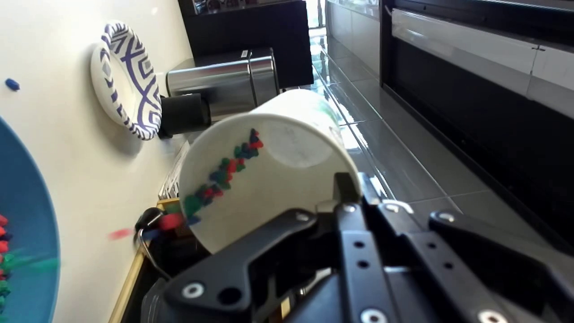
From the camera's viewpoint, the farther of the spot at (x=554, y=281) and the spot at (x=32, y=104) is the spot at (x=32, y=104).
In camera coordinates, the spot at (x=132, y=118) has a depth of 0.440 m.
Relative to the camera, the spot at (x=294, y=38) sits at a depth of 0.849 m.
